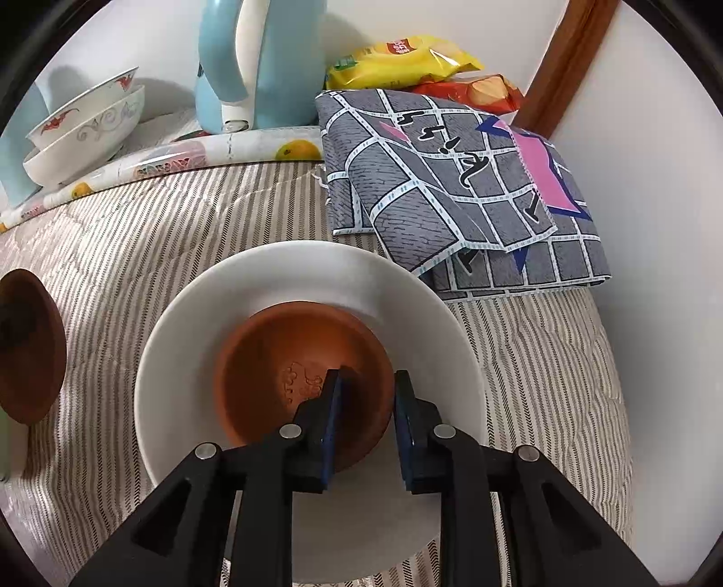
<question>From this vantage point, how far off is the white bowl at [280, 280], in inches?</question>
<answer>4 inches</answer>
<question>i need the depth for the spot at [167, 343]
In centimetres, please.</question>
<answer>8 centimetres</answer>
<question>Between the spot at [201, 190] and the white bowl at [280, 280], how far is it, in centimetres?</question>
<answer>16 centimetres</answer>
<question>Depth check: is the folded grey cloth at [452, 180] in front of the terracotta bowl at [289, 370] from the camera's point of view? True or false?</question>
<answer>False</answer>
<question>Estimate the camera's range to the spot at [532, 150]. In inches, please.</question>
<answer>8 inches</answer>
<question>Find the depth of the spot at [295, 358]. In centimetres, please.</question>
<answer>11 centimetres</answer>
